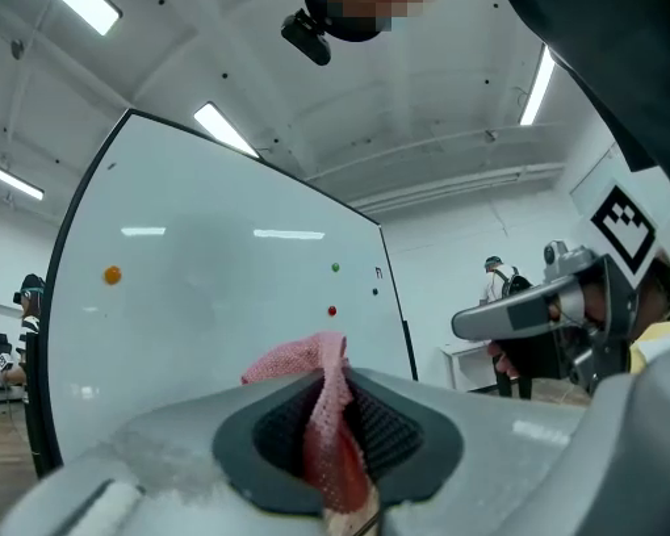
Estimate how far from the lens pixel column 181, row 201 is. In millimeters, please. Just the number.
377

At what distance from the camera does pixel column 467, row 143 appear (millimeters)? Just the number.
2278

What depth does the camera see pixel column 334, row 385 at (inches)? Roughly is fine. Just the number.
4

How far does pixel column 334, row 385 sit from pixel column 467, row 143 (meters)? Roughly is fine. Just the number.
3.43

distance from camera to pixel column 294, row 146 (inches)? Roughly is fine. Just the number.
93

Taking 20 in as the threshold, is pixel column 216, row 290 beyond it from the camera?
No.

